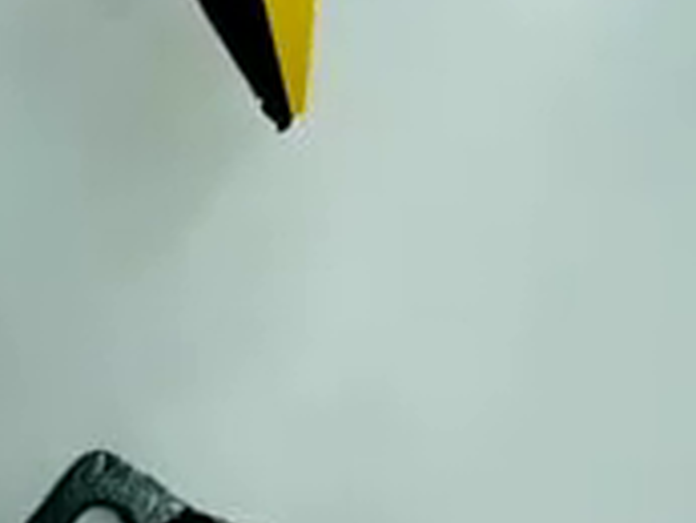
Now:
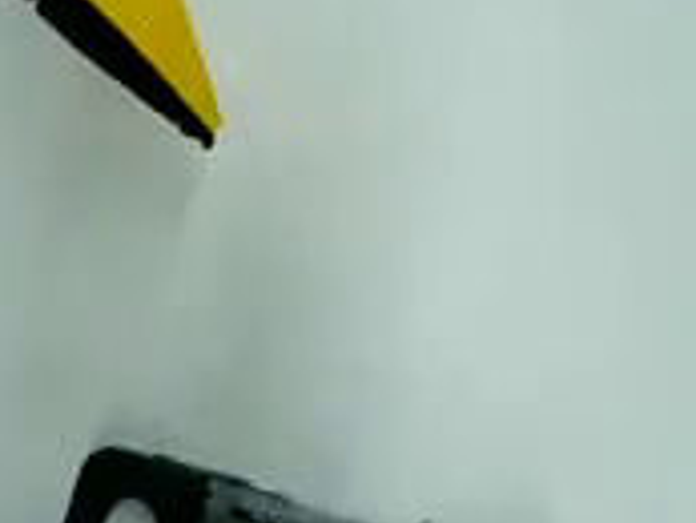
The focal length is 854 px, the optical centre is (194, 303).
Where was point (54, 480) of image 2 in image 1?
[33, 463]
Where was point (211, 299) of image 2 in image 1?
[232, 349]
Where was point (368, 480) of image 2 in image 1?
out of view
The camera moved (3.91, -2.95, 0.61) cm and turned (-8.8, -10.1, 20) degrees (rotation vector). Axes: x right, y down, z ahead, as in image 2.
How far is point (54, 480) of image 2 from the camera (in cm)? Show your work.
In image 1: (33, 463)
Lens distortion: small
Corrected for the turn = (33, 463) rotated by (8.8, 10.1, -20) degrees = (224, 349)
Disparity in x = 224 - 54 = 170 px
Pixels from centre = 224 - 194 = 30 px
Depth = (focal length · move right - pixels from centre · move ahead) / disparity = (854 · 3.91 - 30 · 0.61) / 170 = (3339.14 - 18.3) / 170 = 3320.84 / 170 = 19.5 cm
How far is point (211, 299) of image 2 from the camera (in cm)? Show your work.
In image 1: (232, 349)
Lens distortion: small
Corrected for the turn = (232, 349) rotated by (8.8, 10.1, -20) degrees = (374, 176)
Disparity in x = 374 - 211 = 163 px
Pixels from centre = 374 - 194 = 180 px
Depth = (focal length · move right - pixels from centre · move ahead) / disparity = (854 · 3.91 - 180 · 0.61) / 163 = (3339.14 - 109.8) / 163 = 3229.34 / 163 = 19.8 cm
